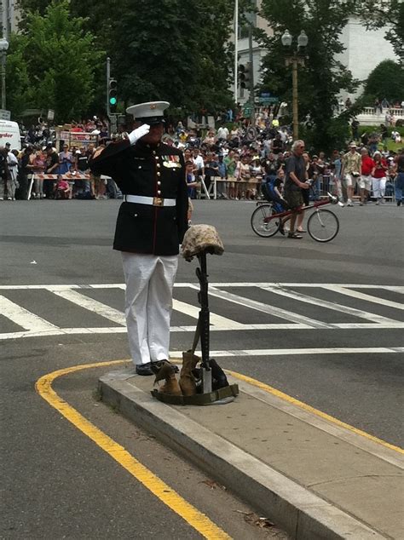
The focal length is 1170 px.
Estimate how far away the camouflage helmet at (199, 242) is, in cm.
784.8
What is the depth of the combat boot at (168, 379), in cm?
779.7
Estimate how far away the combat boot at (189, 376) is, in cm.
780.9
